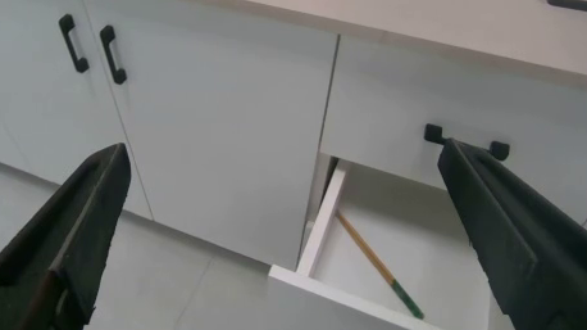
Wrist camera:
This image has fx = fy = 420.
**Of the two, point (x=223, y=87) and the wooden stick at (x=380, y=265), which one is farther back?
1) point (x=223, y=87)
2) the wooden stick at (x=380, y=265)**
2

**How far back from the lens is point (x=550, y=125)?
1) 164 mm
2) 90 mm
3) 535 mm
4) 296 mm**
3

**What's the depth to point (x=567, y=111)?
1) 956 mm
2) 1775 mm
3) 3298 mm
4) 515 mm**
4

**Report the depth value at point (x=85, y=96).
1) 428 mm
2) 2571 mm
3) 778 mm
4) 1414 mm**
3

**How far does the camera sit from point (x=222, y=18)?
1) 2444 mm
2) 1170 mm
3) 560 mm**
3

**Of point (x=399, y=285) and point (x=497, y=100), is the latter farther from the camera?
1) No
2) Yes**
1

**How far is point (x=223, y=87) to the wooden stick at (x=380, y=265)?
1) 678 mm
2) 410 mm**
2

